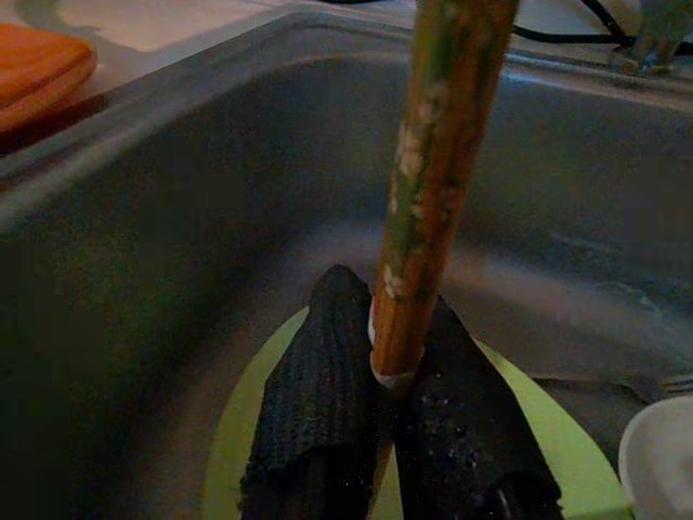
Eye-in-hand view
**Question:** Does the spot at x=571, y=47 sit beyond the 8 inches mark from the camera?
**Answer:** yes

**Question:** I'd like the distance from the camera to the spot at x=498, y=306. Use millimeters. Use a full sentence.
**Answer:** From the lens, the spot at x=498, y=306 is about 364 millimeters away.

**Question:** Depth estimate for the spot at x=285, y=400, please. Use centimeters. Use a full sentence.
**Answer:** In camera coordinates, the spot at x=285, y=400 has a depth of 6.0 centimeters.

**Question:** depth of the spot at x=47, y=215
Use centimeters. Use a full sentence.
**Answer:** From the lens, the spot at x=47, y=215 is about 15.4 centimeters away.

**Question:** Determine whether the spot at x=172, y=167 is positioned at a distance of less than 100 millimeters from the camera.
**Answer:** no

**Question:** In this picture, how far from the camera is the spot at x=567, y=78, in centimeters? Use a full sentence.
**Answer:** The range from the camera to the spot at x=567, y=78 is 29.4 centimeters.

